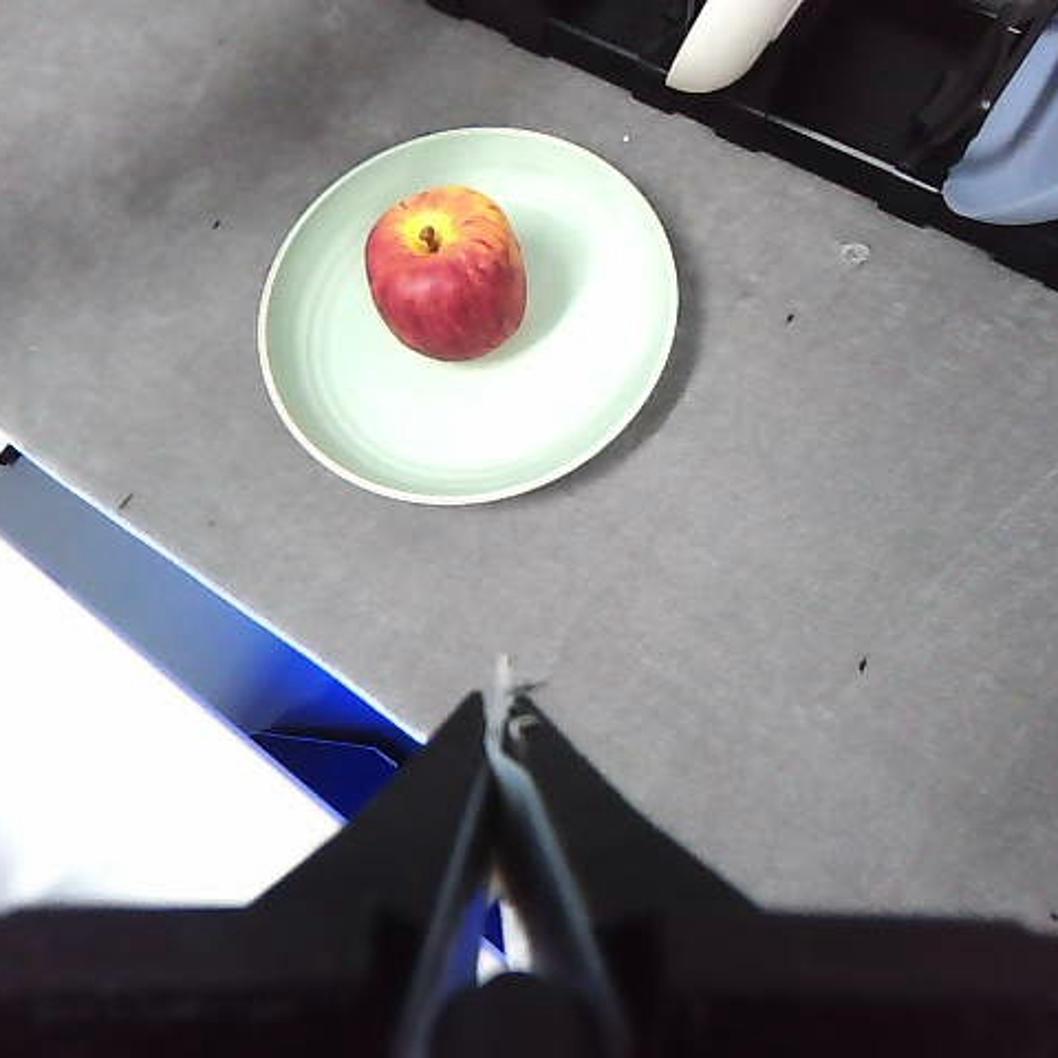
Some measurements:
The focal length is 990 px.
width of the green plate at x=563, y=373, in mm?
Around 198 millimeters
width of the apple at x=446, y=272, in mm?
Around 68 millimeters
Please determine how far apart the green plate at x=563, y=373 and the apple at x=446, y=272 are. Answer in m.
Around 0.079 meters
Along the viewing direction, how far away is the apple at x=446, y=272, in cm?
Around 42.0 centimeters
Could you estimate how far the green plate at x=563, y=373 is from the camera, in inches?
Around 18.4 inches
